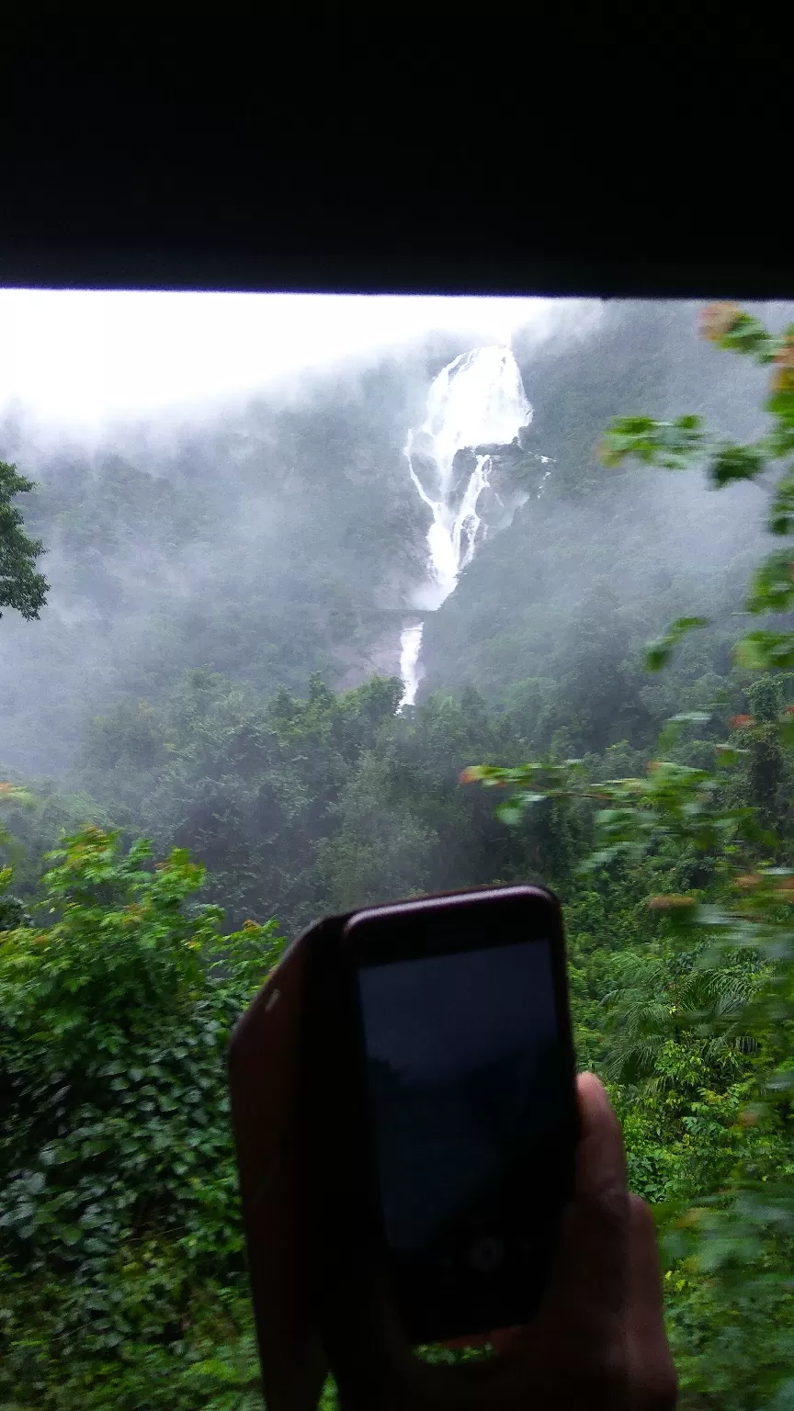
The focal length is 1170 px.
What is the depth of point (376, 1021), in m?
0.36
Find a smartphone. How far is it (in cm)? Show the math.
Position in the image: (462, 1102)
Opposite edges: (458, 895), (467, 1335)
Apparent size = sqrt((467 - 458)^2 + (1335 - 895)^2) = 440 px
Real size: about 14.0 cm
Distance = focal length * real size / apparent size = 1170 * 14.0 / 440 = 37.2 cm
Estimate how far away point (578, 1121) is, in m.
0.38
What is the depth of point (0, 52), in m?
0.54
